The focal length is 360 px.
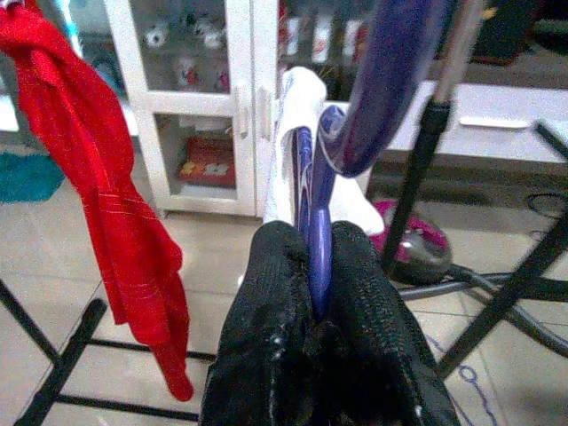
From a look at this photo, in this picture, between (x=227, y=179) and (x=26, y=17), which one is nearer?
(x=26, y=17)

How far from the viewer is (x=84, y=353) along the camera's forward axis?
2.756 ft

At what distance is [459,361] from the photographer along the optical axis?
2.074 ft

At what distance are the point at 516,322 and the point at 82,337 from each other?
1.127 metres

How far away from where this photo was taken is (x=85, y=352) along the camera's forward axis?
84.0cm

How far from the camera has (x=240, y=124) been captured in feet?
3.132

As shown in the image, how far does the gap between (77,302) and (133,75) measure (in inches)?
24.12

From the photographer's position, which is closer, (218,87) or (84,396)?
(84,396)

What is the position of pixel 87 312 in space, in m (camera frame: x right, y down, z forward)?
(-0.499, 0.263, 0.894)

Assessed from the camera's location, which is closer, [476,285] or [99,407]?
[99,407]

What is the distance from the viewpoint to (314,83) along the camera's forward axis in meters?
0.149

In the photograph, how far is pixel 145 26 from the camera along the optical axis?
0.873 meters

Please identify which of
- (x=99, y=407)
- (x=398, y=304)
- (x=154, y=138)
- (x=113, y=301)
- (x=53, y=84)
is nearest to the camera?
(x=398, y=304)

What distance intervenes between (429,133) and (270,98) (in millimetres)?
589

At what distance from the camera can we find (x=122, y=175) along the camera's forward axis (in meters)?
0.318

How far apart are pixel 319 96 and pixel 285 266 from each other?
97mm

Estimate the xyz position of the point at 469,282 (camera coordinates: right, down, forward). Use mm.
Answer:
(533, 214, 1027)

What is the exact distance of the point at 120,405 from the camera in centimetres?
75.6

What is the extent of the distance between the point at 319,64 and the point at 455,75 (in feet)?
1.929

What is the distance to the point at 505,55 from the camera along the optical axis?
85.5cm

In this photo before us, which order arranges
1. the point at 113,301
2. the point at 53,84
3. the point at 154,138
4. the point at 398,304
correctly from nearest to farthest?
the point at 398,304 < the point at 53,84 < the point at 113,301 < the point at 154,138

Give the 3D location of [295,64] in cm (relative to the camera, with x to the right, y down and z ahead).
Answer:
(2.7, -36.1, 89.3)

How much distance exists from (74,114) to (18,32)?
7.3cm
